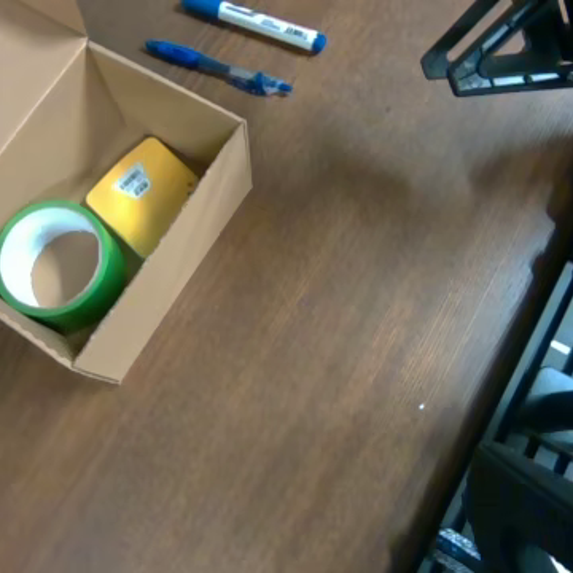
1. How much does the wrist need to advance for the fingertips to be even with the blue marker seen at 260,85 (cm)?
40.7cm
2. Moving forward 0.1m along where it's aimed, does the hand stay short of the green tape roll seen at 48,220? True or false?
true
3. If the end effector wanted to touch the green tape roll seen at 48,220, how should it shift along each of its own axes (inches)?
5.3in to the left, then 2.3in down, then 12.4in forward
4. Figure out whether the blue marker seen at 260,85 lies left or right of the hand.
right
